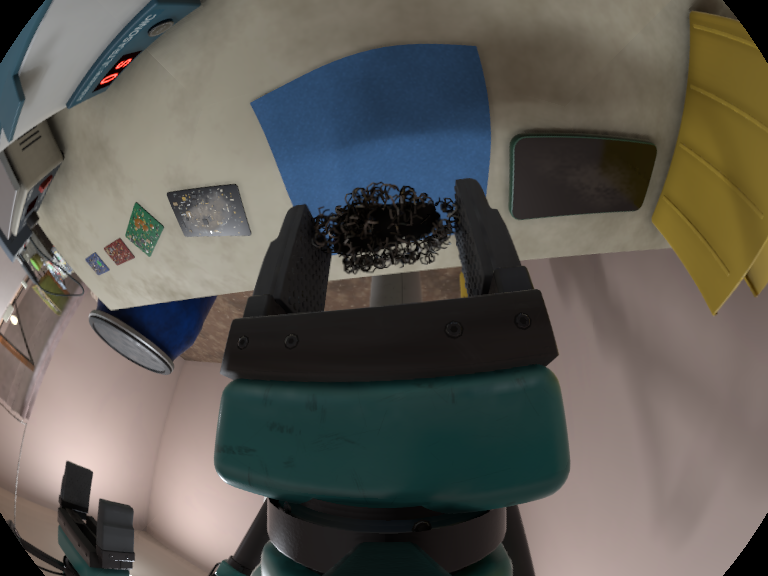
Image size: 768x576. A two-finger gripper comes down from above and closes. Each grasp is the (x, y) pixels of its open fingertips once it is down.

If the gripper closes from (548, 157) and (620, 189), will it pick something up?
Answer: No

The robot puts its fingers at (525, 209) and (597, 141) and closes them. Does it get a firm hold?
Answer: No

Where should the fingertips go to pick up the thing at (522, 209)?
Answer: [[579, 218], [596, 122]]

